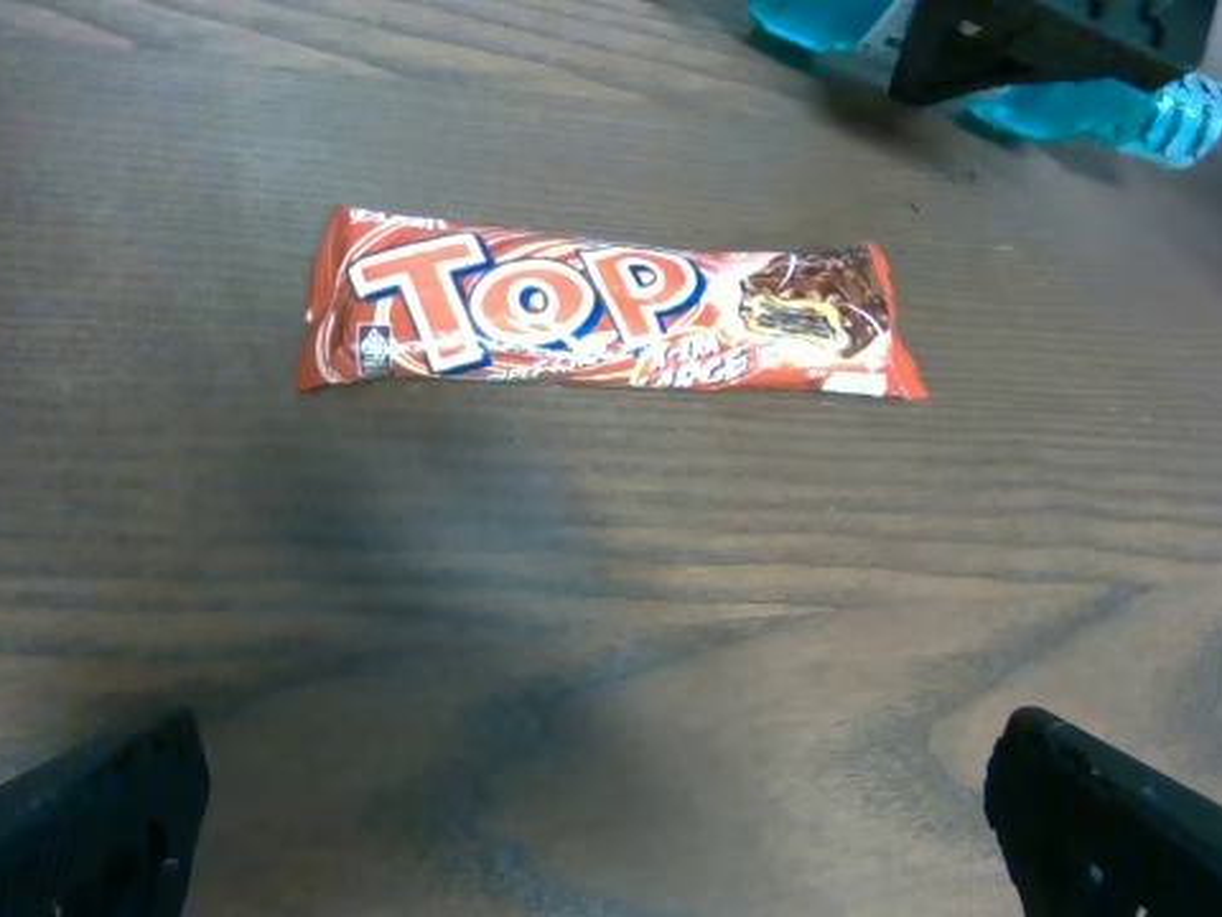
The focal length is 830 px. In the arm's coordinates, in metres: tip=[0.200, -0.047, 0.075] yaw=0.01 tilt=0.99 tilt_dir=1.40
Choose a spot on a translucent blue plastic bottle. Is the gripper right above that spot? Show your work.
Translucent blue plastic bottle: pixel (1164, 126)
Where the gripper would land: (473, 824)
Gap right in the picture ≈ 0.215 m
Gap up in the picture ≈ 0.222 m
Picture right, in the arm's axes = (cos(yaw), sin(yaw)) = (cos(0.01), sin(0.01)) = (1.000, 0.010)
Picture up, in the arm's axes = (-sin(yaw), cos(yaw)) = (-0.010, 1.000)
Move = gap right · picture right + gap up · picture up = 0.215 · (1.000, 0.010) + 0.222 · (-0.010, 1.000) = (0.213, 0.224) m
Goal = tip + move = (0.200, -0.047) + (0.213, 0.224) = (0.413, 0.177) m
Length of the move = √(0.213² + 0.224²) = 0.309 m
Lined up (within 0.02 m)? 0.309 ≥ 0.02, so no
